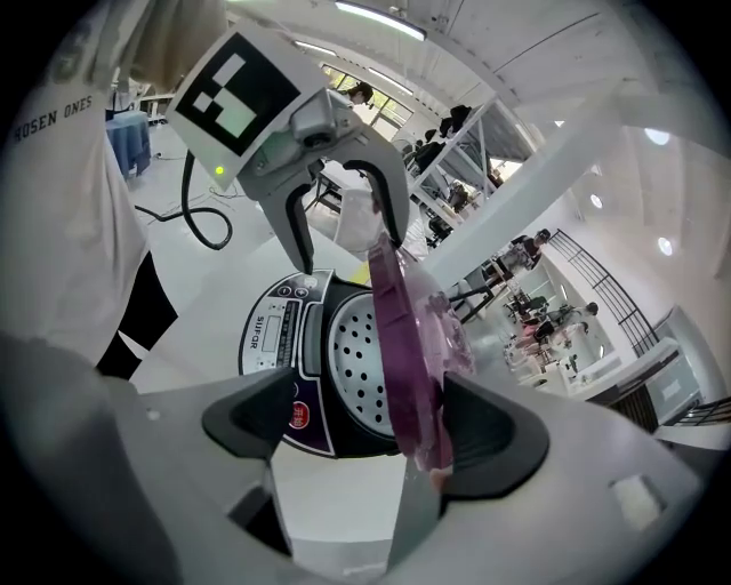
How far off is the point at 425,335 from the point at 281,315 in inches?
5.83

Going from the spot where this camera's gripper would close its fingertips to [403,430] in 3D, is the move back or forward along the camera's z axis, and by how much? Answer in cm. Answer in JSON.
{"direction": "back", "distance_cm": 3.2}

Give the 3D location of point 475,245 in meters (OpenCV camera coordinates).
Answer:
(0.699, -0.285, 1.017)

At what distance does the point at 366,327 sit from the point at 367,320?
13 mm

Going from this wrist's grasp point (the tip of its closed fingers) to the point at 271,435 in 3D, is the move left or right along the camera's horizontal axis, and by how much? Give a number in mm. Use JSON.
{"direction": "left", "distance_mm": 37}

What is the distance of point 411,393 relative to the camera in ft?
0.257

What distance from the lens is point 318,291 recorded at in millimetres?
207

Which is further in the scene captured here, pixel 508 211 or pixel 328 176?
pixel 328 176

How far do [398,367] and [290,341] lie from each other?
117 millimetres

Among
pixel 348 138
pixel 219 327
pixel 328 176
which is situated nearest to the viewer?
pixel 348 138

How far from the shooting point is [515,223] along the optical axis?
0.852 meters

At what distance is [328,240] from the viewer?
63.9cm

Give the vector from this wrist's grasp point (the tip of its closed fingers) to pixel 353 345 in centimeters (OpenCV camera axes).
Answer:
(-2.0, 4.1, 16.3)

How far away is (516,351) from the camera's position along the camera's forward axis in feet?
8.010

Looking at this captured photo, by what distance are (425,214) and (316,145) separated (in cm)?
325.5

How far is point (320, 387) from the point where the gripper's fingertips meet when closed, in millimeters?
64

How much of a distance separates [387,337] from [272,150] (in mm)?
141

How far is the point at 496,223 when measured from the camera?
89.2cm

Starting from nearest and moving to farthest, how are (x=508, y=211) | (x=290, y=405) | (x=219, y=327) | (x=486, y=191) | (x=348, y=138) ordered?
1. (x=290, y=405)
2. (x=348, y=138)
3. (x=219, y=327)
4. (x=508, y=211)
5. (x=486, y=191)

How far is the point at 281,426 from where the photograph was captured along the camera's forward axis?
63mm

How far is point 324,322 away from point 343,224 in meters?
0.782

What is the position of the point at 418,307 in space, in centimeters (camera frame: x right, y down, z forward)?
(2.9, 1.2, 10.2)

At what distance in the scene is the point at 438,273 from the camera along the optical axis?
1.220 m

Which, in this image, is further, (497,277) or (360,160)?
(497,277)

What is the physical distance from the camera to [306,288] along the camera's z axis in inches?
8.07

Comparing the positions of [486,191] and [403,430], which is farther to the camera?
[486,191]

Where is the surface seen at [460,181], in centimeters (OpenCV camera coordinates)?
(108.7, -128.4, 172.4)
